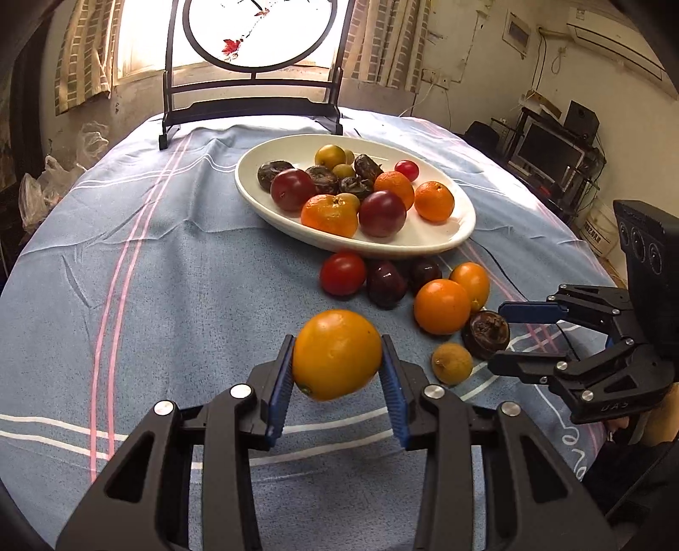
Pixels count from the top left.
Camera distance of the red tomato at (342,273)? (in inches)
about 6.6 in

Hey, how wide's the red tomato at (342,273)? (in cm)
about 3.1 cm

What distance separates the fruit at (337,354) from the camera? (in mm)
about 96 mm

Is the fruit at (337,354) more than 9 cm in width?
no

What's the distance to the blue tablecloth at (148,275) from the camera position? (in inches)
about 6.3 in

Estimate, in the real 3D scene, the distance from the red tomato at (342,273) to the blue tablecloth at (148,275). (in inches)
about 5.7 in

